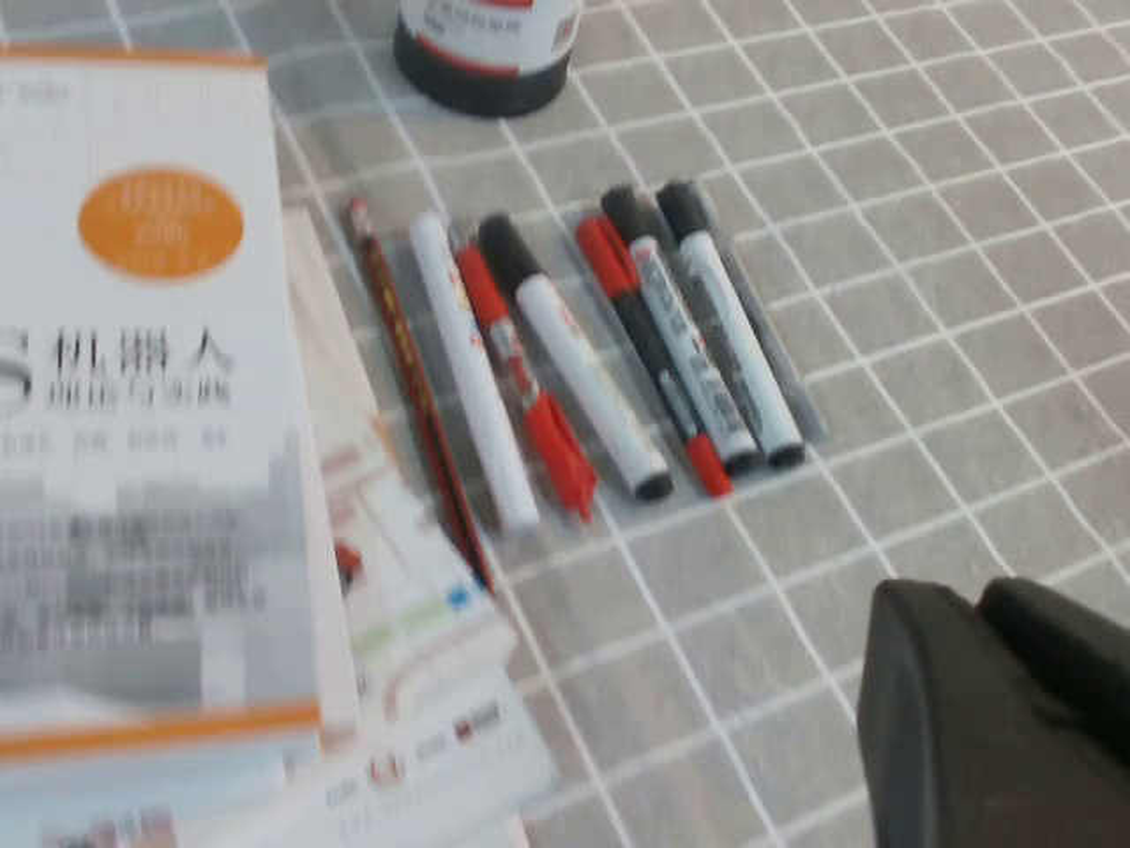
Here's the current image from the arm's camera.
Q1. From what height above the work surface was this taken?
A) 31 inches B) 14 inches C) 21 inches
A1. B)

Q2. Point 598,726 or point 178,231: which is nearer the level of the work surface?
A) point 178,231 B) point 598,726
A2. B)

